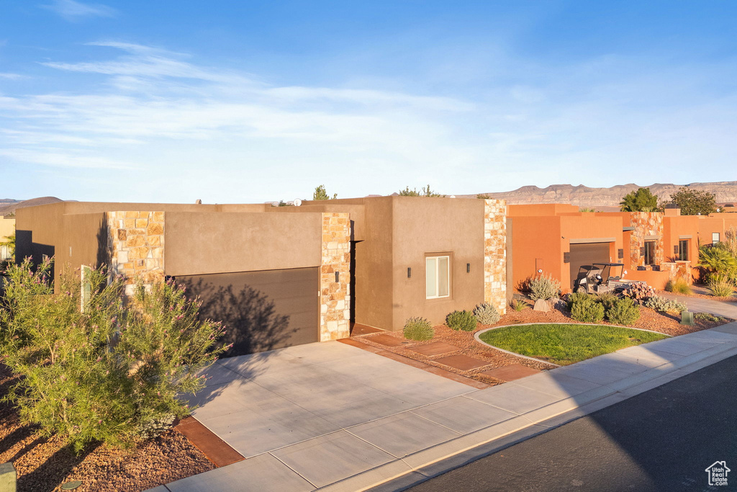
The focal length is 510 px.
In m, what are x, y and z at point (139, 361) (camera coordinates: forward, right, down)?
(7.28, -3.30, 1.66)

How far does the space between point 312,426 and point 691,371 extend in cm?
884

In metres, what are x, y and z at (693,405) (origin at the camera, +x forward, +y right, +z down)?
(9.24, 5.93, 2.90)

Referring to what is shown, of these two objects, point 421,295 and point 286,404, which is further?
point 421,295

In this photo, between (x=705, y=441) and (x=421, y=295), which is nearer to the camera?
(x=705, y=441)

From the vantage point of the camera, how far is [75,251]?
13195 mm

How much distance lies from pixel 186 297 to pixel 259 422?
438cm

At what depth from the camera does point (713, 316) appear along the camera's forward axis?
17703 mm

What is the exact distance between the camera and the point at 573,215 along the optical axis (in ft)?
82.8

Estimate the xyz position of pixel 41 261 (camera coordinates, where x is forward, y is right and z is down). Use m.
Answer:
(17.78, -11.49, 0.53)

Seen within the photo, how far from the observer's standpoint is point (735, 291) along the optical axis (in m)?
24.4

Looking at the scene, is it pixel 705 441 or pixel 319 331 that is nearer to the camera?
pixel 705 441

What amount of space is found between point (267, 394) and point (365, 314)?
6663mm

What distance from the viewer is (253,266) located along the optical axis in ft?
41.0

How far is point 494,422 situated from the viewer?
8352mm

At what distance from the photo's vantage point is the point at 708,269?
1068 inches

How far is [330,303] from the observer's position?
1388 centimetres

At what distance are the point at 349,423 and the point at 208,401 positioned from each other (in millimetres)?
2757

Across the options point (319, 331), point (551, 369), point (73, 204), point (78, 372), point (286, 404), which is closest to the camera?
point (78, 372)

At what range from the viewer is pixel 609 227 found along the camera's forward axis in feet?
81.3

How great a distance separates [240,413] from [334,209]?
7677 mm

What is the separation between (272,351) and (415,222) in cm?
578

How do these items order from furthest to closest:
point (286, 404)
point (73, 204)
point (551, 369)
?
point (73, 204) > point (551, 369) > point (286, 404)
